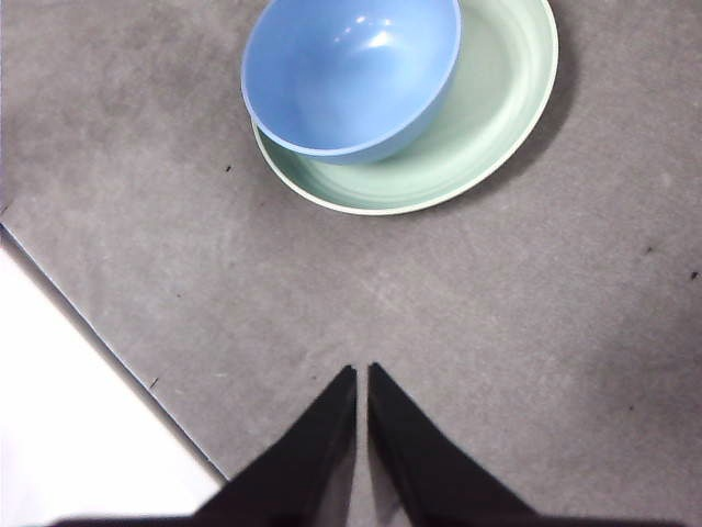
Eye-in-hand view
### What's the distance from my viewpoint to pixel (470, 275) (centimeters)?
roughly 29.5 centimeters

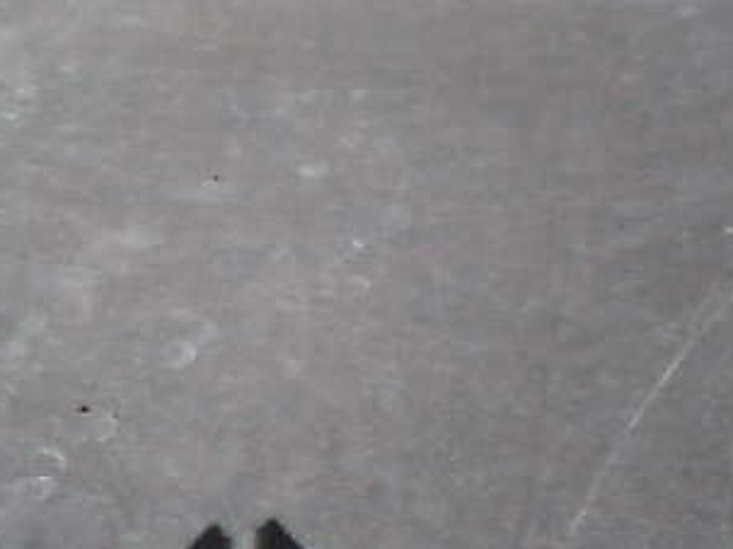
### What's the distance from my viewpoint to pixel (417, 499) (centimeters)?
roughly 30.3 centimeters

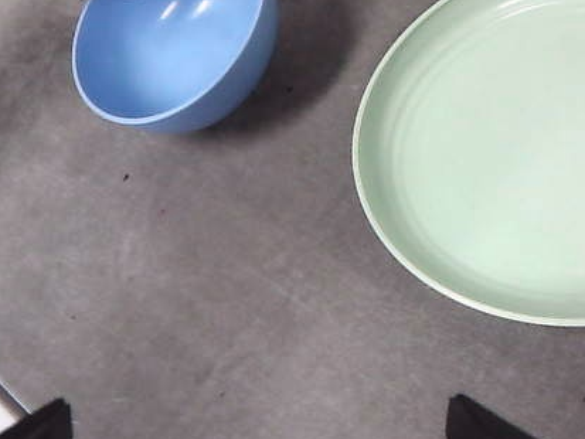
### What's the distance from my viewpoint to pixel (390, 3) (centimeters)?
roughly 41.0 centimeters

